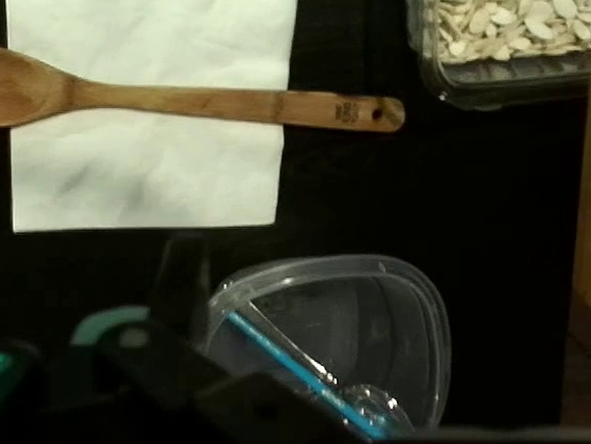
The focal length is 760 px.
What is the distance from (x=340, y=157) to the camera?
50.1 centimetres

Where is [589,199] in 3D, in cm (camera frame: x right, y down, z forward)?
(54.5, -4.4, 144.2)

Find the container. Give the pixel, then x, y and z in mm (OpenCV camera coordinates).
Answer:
(392, 308), at (60, 54, 487)

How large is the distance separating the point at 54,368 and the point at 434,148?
0.433 m

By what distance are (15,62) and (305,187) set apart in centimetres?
19.5

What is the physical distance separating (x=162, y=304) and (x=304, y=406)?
0.043 metres

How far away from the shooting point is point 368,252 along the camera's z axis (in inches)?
20.77

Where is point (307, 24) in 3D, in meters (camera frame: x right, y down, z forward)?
(0.008, -0.123, 0.470)

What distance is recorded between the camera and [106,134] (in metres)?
0.447

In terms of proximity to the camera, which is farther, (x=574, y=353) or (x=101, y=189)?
(x=574, y=353)

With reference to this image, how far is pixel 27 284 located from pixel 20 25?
0.506ft

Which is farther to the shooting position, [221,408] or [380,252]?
[380,252]

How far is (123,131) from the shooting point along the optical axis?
45.0 centimetres

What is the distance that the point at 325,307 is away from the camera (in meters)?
0.519

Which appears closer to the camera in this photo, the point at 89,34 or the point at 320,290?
the point at 89,34

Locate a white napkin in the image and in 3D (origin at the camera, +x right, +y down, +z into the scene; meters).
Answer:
(148, 176), at (-0.091, -0.028, 0.463)

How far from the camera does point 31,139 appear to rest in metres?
0.435

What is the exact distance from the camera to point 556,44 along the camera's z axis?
0.499 m

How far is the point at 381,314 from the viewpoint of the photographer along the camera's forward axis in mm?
502
